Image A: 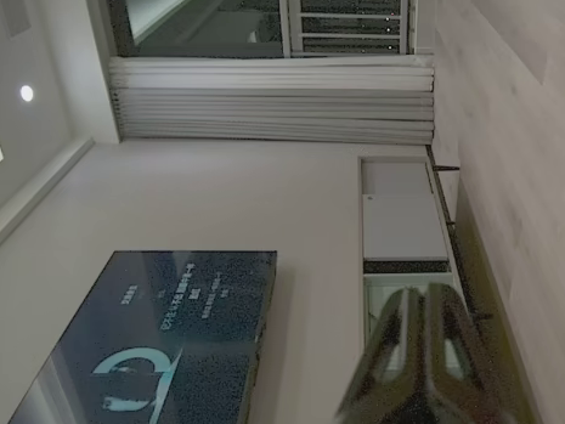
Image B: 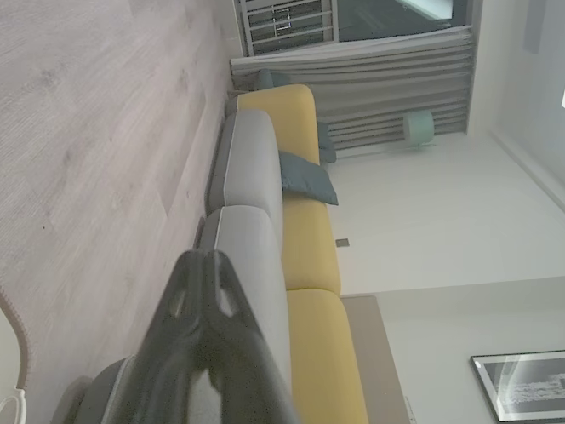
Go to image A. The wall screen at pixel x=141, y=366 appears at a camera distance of 2.37 metres.
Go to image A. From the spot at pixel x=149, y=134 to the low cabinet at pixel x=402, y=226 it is 2.64 metres.
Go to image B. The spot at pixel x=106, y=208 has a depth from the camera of 1.05 metres.
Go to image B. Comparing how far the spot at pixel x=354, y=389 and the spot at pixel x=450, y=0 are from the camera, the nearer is the spot at pixel x=354, y=389.
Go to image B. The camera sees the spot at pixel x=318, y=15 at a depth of 4.30 metres.
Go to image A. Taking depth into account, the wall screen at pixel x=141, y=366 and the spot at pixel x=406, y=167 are 1.45 metres apart.
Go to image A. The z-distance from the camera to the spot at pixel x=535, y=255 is 1.70 metres.
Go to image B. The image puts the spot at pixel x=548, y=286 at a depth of 3.01 metres.
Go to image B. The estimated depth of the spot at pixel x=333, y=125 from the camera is 4.51 metres.
